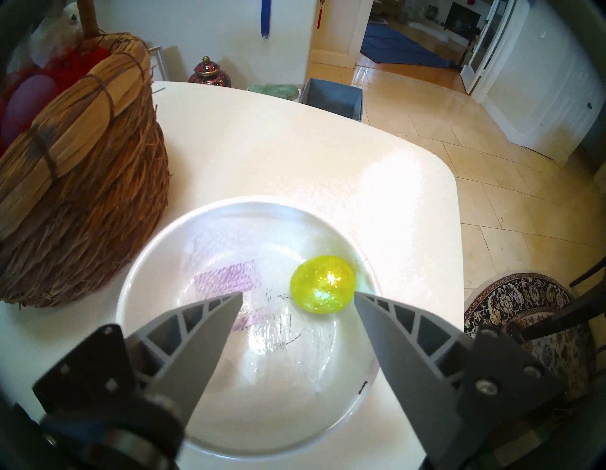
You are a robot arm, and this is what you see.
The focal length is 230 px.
Q1. Need to know the nearer one: the basket at (x=82, y=203) or point (x=251, y=65).
A1. The basket at (x=82, y=203), I think.

Q2. How far into the scene is the yellow-green egg at (x=323, y=284), counting from the camera?
A2. It's roughly 13 cm from the lens.

Q3. Could you estimate how far point (x=411, y=297) is from the camera?
A3. Maybe 18 cm.

Q4. How far away from the viewer does point (x=373, y=373) sit?
A4. The camera is 10 cm from point (x=373, y=373).

Q5. Which is the more faraway one, point (x=263, y=417) or point (x=349, y=150)?
A5. Point (x=349, y=150), I'd say.

